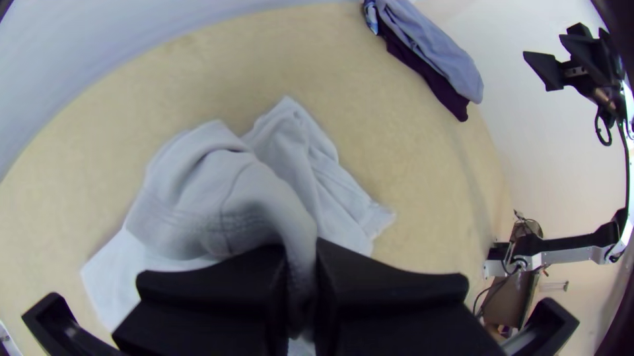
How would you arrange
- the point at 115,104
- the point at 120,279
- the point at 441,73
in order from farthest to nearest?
the point at 441,73
the point at 115,104
the point at 120,279

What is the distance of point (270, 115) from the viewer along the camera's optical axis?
246 mm

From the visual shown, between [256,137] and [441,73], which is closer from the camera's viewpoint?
[256,137]

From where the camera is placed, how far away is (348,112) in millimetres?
295

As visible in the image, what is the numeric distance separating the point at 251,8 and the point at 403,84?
31.2 cm

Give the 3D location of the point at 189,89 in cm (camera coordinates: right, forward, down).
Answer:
(-12.8, 22.4, -10.7)

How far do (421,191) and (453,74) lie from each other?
25.8 cm

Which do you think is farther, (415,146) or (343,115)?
(415,146)

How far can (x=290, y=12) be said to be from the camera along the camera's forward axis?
0.964 feet

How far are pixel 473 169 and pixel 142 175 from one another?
0.59 m

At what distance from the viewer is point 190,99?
22.3 centimetres

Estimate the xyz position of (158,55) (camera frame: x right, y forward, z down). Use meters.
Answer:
(-0.181, 0.213, -0.161)

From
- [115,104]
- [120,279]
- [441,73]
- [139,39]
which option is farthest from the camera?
[441,73]

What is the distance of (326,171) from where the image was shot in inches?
9.58

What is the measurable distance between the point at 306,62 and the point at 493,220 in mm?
574

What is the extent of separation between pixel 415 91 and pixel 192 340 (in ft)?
1.48

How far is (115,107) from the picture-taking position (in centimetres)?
18.8

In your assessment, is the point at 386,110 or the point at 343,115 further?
the point at 386,110

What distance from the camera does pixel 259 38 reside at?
266 millimetres

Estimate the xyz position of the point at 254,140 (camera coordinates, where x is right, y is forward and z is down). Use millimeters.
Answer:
(-48, 228, -43)

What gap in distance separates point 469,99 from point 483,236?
318mm

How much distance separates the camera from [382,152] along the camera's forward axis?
30.5cm

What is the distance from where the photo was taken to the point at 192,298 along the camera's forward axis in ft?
0.12
